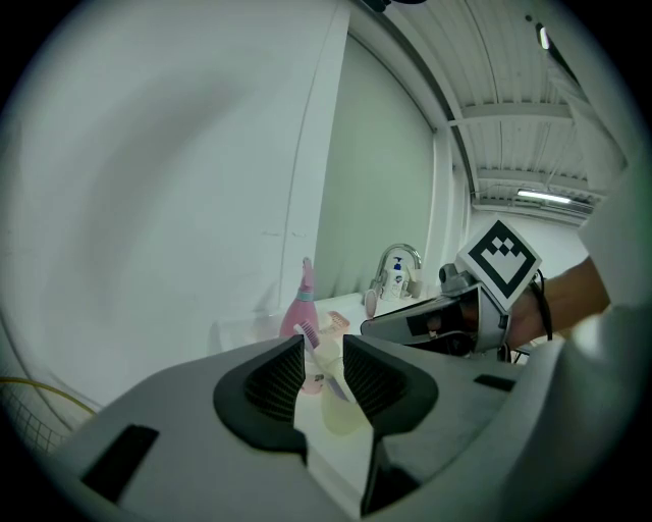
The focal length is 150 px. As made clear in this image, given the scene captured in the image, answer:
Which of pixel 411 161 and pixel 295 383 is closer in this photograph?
pixel 295 383

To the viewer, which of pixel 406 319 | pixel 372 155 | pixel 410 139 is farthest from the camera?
pixel 410 139

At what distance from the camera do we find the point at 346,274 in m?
0.740

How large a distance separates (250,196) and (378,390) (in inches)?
14.67

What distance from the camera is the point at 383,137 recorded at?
28.66 inches

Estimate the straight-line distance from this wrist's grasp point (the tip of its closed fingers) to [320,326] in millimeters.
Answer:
274

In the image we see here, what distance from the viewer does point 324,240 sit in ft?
2.011

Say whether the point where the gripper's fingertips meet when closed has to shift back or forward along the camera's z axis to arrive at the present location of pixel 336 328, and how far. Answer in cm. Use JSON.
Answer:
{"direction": "forward", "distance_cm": 27.7}

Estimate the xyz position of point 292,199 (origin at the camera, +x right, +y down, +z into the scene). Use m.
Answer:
(-0.082, -0.155, 0.362)

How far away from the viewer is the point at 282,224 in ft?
1.185

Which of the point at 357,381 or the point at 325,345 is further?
the point at 325,345

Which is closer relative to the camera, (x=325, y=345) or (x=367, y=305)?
(x=325, y=345)

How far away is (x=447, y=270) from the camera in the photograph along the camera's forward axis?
0.504 feet

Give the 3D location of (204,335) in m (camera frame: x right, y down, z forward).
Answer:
(-0.288, 0.176, 0.288)

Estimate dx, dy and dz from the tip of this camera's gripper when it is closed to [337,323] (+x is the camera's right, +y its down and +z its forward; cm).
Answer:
(2.5, 11.7, 29.6)

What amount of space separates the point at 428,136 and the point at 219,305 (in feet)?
6.992

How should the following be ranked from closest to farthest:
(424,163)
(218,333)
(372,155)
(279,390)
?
(279,390) < (218,333) < (372,155) < (424,163)

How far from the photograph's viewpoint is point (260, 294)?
360 millimetres

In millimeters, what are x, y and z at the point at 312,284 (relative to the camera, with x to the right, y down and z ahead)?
(-25, 43, 284)

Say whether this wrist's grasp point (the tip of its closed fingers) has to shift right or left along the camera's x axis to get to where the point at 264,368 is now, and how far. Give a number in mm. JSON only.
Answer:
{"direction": "left", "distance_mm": 36}

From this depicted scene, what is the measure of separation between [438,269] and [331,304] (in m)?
1.474

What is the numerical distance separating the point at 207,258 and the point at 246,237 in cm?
9.5

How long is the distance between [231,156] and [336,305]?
1.655ft

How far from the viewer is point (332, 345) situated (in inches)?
8.82

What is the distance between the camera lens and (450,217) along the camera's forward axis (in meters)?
1.372

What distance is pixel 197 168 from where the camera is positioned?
0.739 ft

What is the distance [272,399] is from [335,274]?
2.083ft
